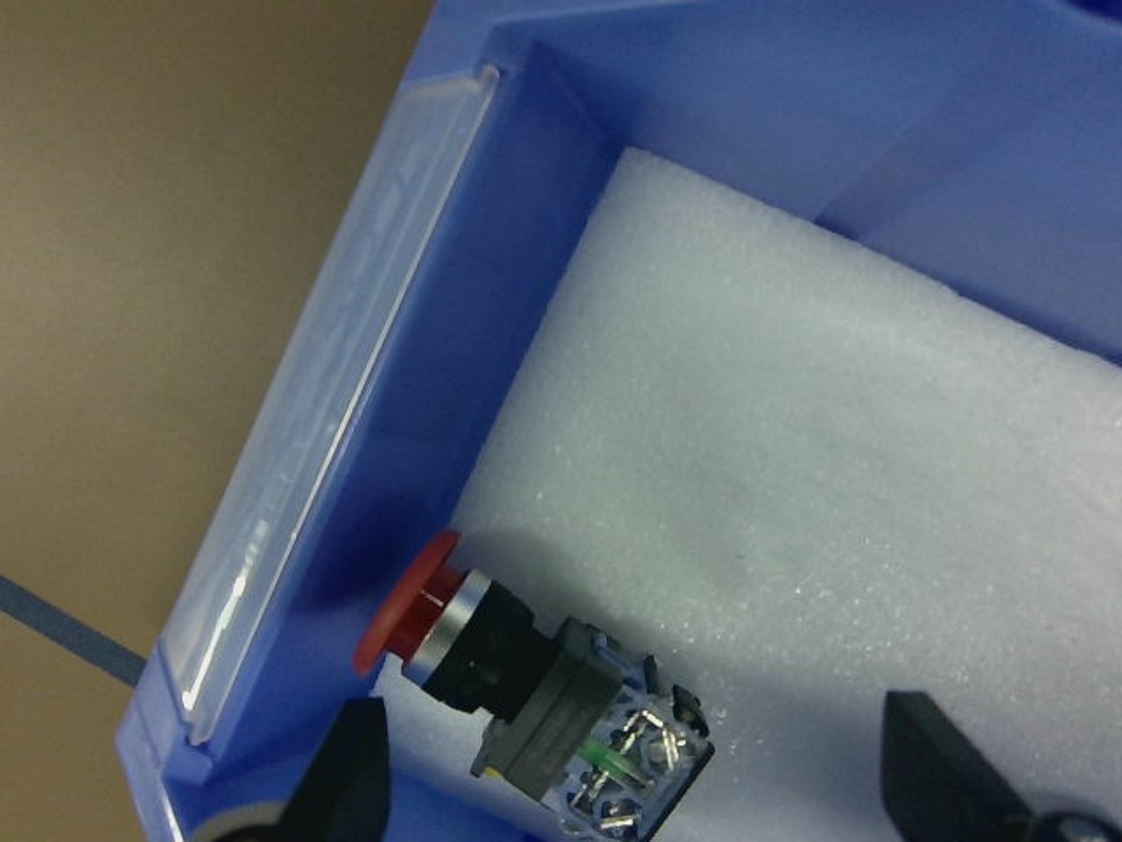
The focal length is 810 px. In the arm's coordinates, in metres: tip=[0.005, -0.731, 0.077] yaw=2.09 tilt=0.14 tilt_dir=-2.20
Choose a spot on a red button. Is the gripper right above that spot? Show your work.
Red button: pixel (525, 693)
Spot straight below the gripper: (628, 682)
Offset right in the image ~ -0.023 m
Offset up in the image ~ -0.003 m
Image right, in the arm's axes = (cos(yaw), sin(yaw)) = (cos(2.09), sin(2.09)) = (-0.496, 0.868)
Image up, in the arm's axes = (-sin(yaw), cos(yaw)) = (-0.868, -0.496)
Move = offset right * image right + offset up * image up = -0.023 * (-0.496, 0.868) + (-0.003) * (-0.868, -0.496) = (0.014, -0.018) m
Goal = tip + move = (0.005, -0.731) + (0.014, -0.018) = (0.019, -0.749) m
Length of the move = sqrt(0.014**2 + (-0.018)**2) = 0.023 m
Lined up (within 0.02 m)? 0.023 >= 0.02, so no
